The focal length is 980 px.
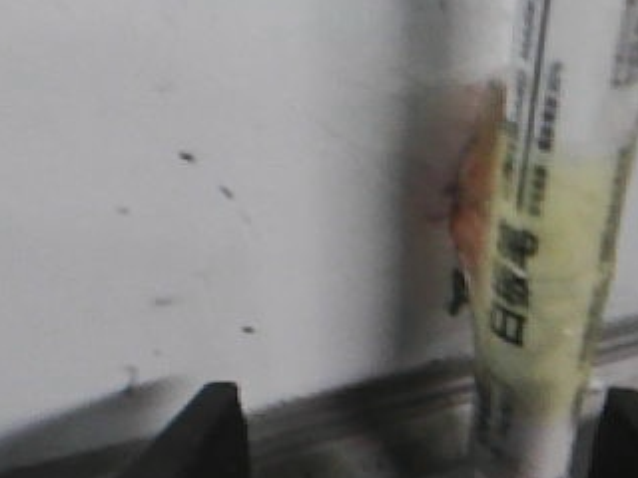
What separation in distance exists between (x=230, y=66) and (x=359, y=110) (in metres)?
0.022

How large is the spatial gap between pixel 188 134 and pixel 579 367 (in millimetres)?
68

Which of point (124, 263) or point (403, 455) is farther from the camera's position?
point (403, 455)

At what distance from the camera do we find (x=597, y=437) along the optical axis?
0.359 ft

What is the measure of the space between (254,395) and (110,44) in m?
0.062

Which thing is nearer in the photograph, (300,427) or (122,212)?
(122,212)

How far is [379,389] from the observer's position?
0.170 metres

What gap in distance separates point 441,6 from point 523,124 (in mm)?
23

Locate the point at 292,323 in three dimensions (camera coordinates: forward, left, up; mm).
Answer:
(153, 4, -13)

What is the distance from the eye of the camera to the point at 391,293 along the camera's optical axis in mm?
161

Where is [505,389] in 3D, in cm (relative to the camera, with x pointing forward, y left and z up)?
(15.1, -2.9, -2.3)

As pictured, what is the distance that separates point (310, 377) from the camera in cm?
16.0

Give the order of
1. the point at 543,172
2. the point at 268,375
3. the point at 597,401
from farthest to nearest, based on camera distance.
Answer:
the point at 597,401 → the point at 268,375 → the point at 543,172

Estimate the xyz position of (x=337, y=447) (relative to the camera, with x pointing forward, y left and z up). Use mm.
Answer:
(167, -3, -34)

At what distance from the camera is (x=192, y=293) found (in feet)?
0.467

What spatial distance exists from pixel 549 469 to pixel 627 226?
4.9 cm

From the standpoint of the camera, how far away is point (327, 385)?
163 millimetres

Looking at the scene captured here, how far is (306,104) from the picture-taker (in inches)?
5.34

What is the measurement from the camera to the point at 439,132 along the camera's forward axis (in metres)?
0.149

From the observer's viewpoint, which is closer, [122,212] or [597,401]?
[122,212]

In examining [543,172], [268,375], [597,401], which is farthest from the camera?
[597,401]

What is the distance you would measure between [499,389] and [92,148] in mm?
71

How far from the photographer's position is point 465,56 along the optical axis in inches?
5.67
